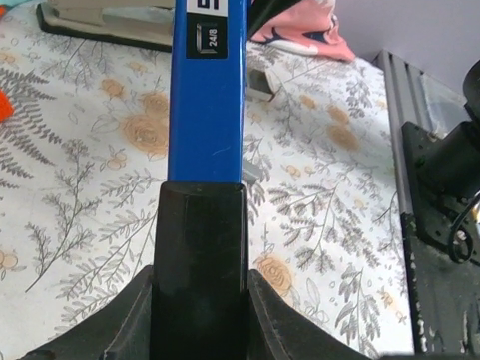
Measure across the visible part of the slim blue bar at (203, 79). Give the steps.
Physical size ≈ 2.2 cm
Endpoints: (172, 78), (244, 81)
Size in the image = sqrt((244 - 172)^2 + (81 - 78)^2) = 72 px
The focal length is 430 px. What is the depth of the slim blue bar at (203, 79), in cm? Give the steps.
Distance = focal length * physical size / size in the image = 430 * 2.2 / 72 = 13.1 cm
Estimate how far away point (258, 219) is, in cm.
32.0
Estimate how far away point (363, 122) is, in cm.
49.0
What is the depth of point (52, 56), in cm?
34.2
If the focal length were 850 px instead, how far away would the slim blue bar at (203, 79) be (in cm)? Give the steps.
Distance = focal length * physical size / size in the image = 850 * 2.2 / 72 = 26.0 cm
